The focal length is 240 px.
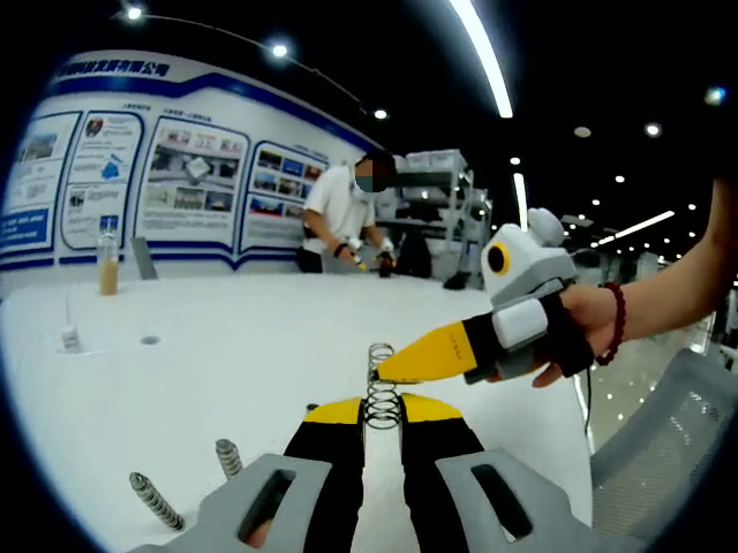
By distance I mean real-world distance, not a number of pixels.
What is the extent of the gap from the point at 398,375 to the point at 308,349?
0.32 metres

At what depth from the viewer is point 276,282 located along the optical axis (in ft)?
3.09

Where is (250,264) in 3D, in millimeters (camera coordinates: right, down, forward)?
(-1202, -174, 2145)

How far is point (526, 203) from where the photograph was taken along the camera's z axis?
4592mm

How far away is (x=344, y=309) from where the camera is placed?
0.69m

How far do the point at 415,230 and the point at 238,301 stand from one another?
242.3 cm

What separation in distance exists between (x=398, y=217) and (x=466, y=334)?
2.49 metres

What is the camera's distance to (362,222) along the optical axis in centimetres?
164.3

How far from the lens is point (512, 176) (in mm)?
4122

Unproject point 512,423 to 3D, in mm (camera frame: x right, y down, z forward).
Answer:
(171, 176, 233)

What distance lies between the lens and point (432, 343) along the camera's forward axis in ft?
0.38

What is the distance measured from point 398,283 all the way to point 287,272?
1604 millimetres

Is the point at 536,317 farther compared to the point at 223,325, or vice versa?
the point at 223,325

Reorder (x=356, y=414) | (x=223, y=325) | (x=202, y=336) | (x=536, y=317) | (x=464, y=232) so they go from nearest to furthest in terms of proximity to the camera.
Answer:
(x=356, y=414) < (x=536, y=317) < (x=202, y=336) < (x=223, y=325) < (x=464, y=232)

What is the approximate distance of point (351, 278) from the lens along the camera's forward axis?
1.36 m

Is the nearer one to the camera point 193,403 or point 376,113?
point 193,403

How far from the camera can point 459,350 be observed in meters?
0.11

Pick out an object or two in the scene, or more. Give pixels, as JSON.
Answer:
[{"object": "spring", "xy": [379, 395]}]
